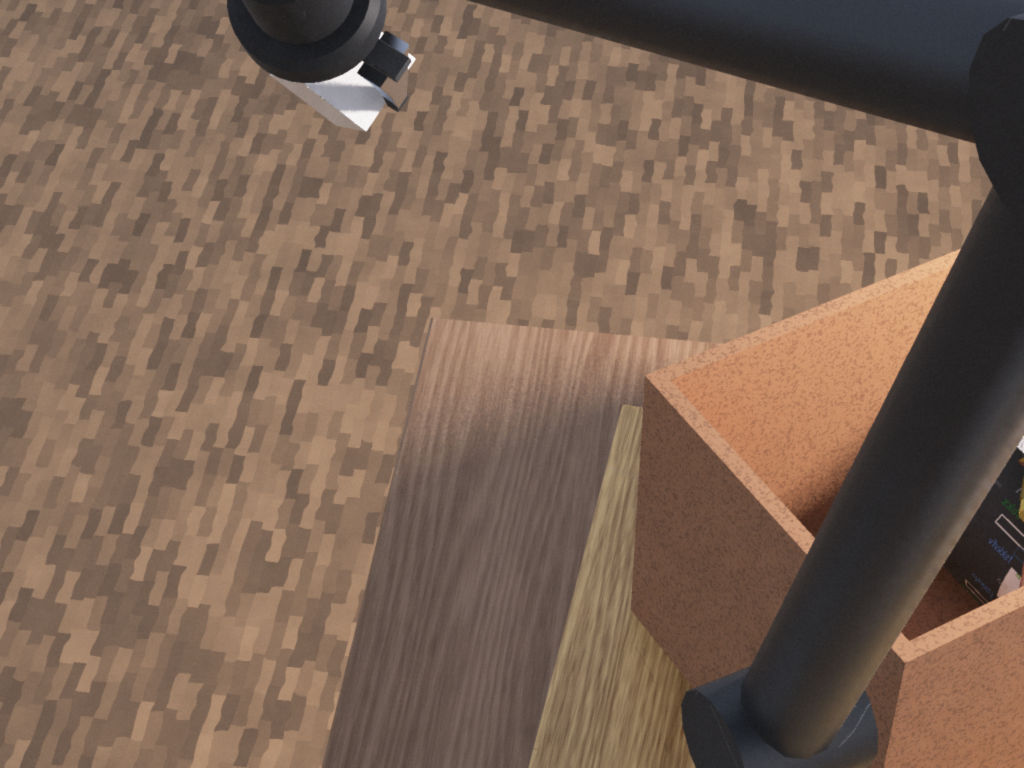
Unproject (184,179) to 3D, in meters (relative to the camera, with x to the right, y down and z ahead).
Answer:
(-0.387, -0.242, 2.450)

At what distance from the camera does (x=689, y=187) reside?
2.439m

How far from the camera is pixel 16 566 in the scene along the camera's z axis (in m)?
2.006

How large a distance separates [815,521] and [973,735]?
0.212m

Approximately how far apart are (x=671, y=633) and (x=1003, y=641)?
0.216 m

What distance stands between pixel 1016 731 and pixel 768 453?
0.631ft

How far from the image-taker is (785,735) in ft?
2.544

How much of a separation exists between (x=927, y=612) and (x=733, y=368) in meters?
0.194

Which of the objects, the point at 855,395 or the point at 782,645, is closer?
the point at 782,645

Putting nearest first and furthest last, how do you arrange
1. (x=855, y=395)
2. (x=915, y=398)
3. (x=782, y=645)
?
(x=915, y=398)
(x=782, y=645)
(x=855, y=395)

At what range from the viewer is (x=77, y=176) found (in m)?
2.454

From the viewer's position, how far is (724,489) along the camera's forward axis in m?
0.948

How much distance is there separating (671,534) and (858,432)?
13.5 centimetres

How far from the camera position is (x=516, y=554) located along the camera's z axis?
112.7 cm

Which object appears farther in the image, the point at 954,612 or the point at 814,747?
the point at 954,612

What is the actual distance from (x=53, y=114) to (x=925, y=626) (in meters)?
1.716

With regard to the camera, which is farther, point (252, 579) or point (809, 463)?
point (252, 579)

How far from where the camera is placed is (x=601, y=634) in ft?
3.560

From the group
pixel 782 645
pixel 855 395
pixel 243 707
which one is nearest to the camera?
pixel 782 645

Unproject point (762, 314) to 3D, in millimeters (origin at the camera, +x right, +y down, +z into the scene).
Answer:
(275, -76, 2275)

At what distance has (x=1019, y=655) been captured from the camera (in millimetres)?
904

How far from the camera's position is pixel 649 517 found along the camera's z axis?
1.034 meters

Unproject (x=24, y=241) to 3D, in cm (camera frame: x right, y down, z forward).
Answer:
(-55.6, -16.3, 236.6)
